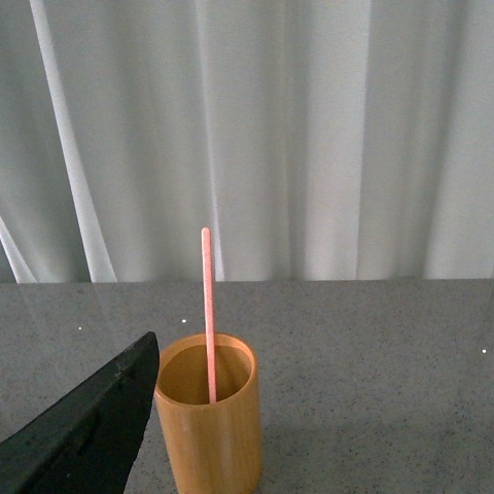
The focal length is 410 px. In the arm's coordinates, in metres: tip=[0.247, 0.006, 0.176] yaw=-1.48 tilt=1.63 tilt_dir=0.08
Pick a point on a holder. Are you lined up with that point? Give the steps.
Holder: at (210, 420)
Spot straight below the gripper: below the picture
Offset right in the picture ≈ -0.065 m
Offset up in the picture ≈ 0.121 m
Picture right, in the arm's axes = (cos(yaw), sin(yaw)) = (cos(-1.48), sin(-1.48)) = (0.091, -0.996)
Picture up, in the arm's axes = (-sin(yaw), cos(yaw)) = (0.996, 0.091)
Move = offset right × picture right + offset up × picture up = -0.065 × (0.091, -0.996) + 0.121 × (0.996, 0.091) = (0.115, 0.076) m
Target = tip + move = (0.247, 0.006) + (0.115, 0.076) = (0.362, 0.082) m
Distance to move = √(0.115² + 0.076²) = 0.138 m
Lined up (within 0.02 m)? 0.138 ≥ 0.02, so no
